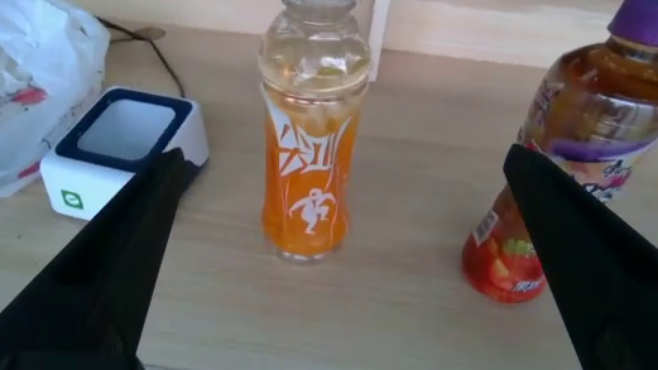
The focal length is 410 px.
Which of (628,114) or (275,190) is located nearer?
(628,114)

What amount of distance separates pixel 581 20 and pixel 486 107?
0.633ft

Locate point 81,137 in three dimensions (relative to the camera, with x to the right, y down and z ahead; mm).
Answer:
(-211, -41, 346)

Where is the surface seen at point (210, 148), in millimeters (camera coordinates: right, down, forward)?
(-128, -39, 441)

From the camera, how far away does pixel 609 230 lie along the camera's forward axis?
89 millimetres

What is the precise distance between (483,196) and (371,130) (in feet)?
0.466

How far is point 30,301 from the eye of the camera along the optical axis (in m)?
0.068

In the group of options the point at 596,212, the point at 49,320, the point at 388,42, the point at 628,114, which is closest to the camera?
the point at 49,320

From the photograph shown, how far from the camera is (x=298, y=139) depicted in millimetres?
243

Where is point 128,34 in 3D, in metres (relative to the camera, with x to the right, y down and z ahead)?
(-0.308, -0.230, 0.620)

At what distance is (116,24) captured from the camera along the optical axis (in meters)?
0.641

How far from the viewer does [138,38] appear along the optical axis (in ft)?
2.009

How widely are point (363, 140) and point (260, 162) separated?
0.118 meters

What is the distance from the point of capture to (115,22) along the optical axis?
64.4cm

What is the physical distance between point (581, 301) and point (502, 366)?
0.796 ft

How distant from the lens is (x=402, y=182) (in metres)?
0.424

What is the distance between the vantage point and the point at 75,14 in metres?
0.487

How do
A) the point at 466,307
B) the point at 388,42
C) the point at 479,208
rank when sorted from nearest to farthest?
the point at 466,307 < the point at 479,208 < the point at 388,42

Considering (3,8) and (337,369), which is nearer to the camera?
(337,369)

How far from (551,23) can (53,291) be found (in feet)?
2.168

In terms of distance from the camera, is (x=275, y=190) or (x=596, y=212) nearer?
(x=596, y=212)

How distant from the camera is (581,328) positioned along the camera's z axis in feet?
0.304

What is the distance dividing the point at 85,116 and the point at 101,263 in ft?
1.105
